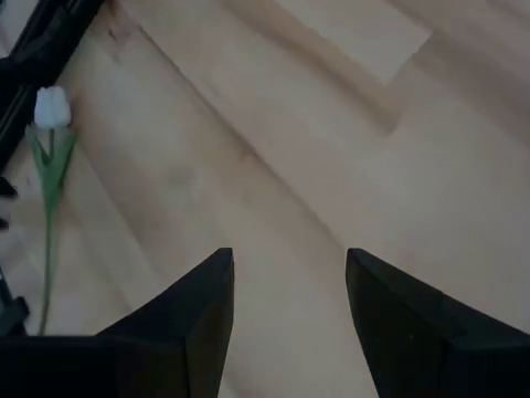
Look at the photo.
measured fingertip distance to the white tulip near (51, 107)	36.4 cm
